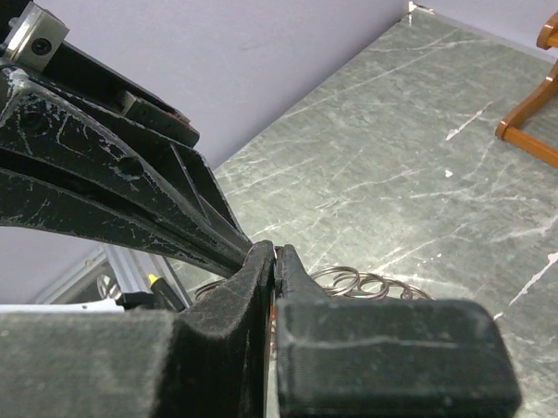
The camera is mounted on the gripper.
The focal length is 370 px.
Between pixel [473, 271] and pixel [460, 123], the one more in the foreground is pixel [473, 271].
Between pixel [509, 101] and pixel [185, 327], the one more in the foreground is pixel [185, 327].
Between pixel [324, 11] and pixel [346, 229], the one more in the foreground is pixel [346, 229].
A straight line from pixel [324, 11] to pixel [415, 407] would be 0.757 m long.
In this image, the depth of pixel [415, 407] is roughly 0.037 m.
